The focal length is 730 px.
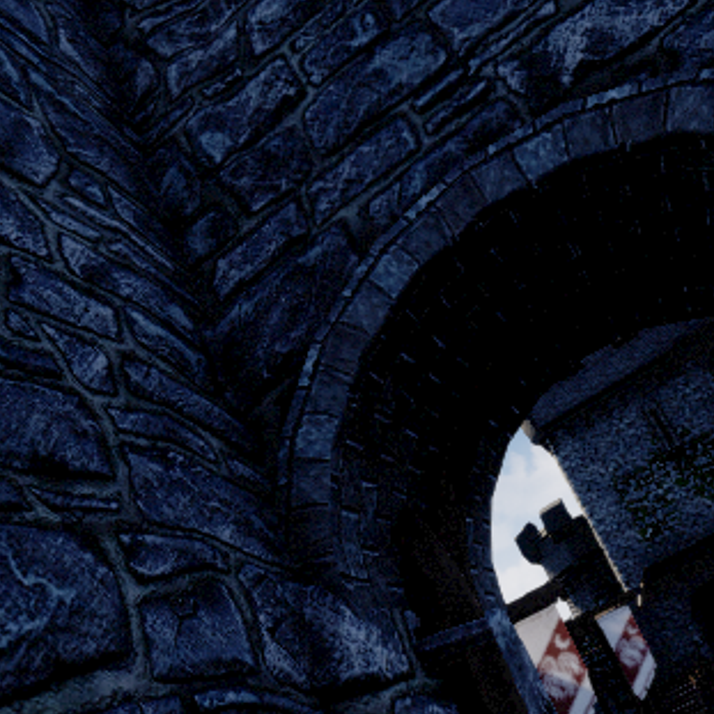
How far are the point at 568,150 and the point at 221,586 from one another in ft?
7.69

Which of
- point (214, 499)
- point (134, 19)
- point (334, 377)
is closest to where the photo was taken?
point (214, 499)

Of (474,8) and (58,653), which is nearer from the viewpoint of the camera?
(58,653)

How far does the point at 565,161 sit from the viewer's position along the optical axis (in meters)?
3.25

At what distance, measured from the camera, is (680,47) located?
10.5ft

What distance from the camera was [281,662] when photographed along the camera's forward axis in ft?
9.33

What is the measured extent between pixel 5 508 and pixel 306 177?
7.93 ft

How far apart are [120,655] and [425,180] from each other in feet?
8.20

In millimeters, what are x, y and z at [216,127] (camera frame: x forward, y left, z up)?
(4537, 741, 1265)

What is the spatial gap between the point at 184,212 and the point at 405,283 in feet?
5.00

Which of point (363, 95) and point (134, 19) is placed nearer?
point (363, 95)

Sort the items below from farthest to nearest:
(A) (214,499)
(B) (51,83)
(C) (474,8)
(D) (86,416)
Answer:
(B) (51,83)
(C) (474,8)
(A) (214,499)
(D) (86,416)

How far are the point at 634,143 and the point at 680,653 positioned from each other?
3284 centimetres

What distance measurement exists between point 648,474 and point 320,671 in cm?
3331

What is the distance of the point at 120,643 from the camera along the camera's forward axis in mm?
2306

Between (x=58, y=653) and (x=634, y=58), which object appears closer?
(x=58, y=653)

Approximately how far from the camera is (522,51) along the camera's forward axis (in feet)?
11.8

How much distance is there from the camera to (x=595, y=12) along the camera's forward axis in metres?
3.47

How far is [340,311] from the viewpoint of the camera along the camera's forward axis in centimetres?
361

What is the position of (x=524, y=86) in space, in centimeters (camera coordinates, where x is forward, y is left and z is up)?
(354, -82, 125)

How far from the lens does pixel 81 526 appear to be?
8.15 feet

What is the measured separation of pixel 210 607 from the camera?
2.74 m

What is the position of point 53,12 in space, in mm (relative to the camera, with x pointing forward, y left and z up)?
(4799, 1661, 1918)
